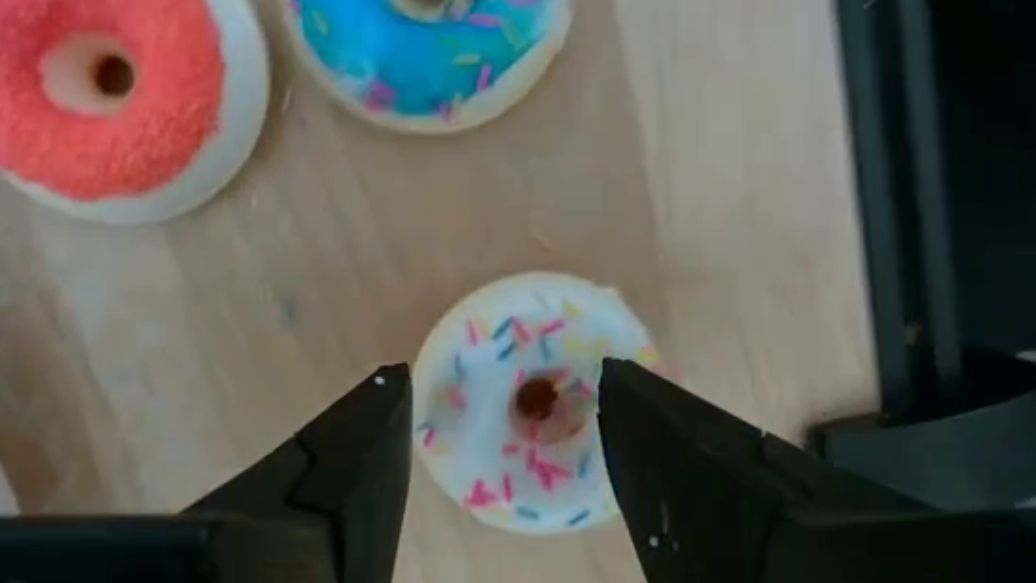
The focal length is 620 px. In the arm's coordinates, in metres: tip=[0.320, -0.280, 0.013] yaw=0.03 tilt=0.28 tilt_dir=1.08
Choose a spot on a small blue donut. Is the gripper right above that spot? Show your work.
Small blue donut: at (425, 0)
Spot straight below the gripper: (498, 371)
Error right in the image ~ -0.014 m
Error up in the image ~ 0.064 m
Image right, in the arm's axes = (cos(yaw), sin(yaw)) = (cos(0.03), sin(0.03)) = (1.000, 0.030)
Image up, in the arm's axes = (-sin(yaw), cos(yaw)) = (-0.030, 1.000)
Move = error right * image right + error up * image up = -0.014 * (1.000, 0.030) + 0.064 * (-0.030, 1.000) = (-0.016, 0.064) m
Goal = tip + move = (0.320, -0.280) + (-0.016, 0.064) = (0.304, -0.216) m
Distance to move = sqrt((-0.016)**2 + 0.064**2) = 0.066 m
Lined up (within 0.02 m)? 0.066 >= 0.02, so no
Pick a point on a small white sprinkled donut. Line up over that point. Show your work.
Small white sprinkled donut: at (533, 423)
Spot straight below the gripper: (498, 371)
Error right in the image ~ 0.007 m
Error up in the image ~ -0.010 m
Image right, in the arm's axes = (cos(yaw), sin(yaw)) = (cos(0.03), sin(0.03)) = (1.000, 0.030)
Image up, in the arm's axes = (-sin(yaw), cos(yaw)) = (-0.030, 1.000)
Move = error right * image right + error up * image up = 0.007 * (1.000, 0.030) + (-0.010) * (-0.030, 1.000) = (0.007, -0.010) m
Goal = tip + move = (0.320, -0.280) + (0.007, -0.010) = (0.327, -0.290) m
Distance to move = sqrt(0.007**2 + (-0.010)**2) = 0.012 m
Lined up before the move (within 0.02 m)? 0.012 < 0.02, so yes
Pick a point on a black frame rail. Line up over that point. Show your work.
Black frame rail: at (942, 171)
Spot straight below the gripper: (498, 371)
Error right in the image ~ 0.096 m
Error up in the image ~ 0.038 m
Image right, in the arm's axes = (cos(yaw), sin(yaw)) = (cos(0.03), sin(0.03)) = (1.000, 0.030)
Image up, in the arm's axes = (-sin(yaw), cos(yaw)) = (-0.030, 1.000)
Move = error right * image right + error up * image up = 0.096 * (1.000, 0.030) + 0.038 * (-0.030, 1.000) = (0.095, 0.041) m
Goal = tip + move = (0.320, -0.280) + (0.095, 0.041) = (0.415, -0.239) m
Distance to move = sqrt(0.095**2 + 0.041**2) = 0.103 m
Lined up before the move (within 0.02 m)? 0.103 >= 0.02, so no
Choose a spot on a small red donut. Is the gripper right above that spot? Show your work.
Small red donut: at (82, 63)
Spot straight below the gripper: (498, 371)
Error right in the image ~ -0.069 m
Error up in the image ~ 0.054 m
Image right, in the arm's axes = (cos(yaw), sin(yaw)) = (cos(0.03), sin(0.03)) = (1.000, 0.030)
Image up, in the arm's axes = (-sin(yaw), cos(yaw)) = (-0.030, 1.000)
Move = error right * image right + error up * image up = -0.069 * (1.000, 0.030) + 0.054 * (-0.030, 1.000) = (-0.071, 0.052) m
Goal = tip + move = (0.320, -0.280) + (-0.071, 0.052) = (0.249, -0.228) m
Distance to move = sqrt((-0.071)**2 + 0.052**2) = 0.088 m
Lined up (within 0.02 m)? 0.088 >= 0.02, so no
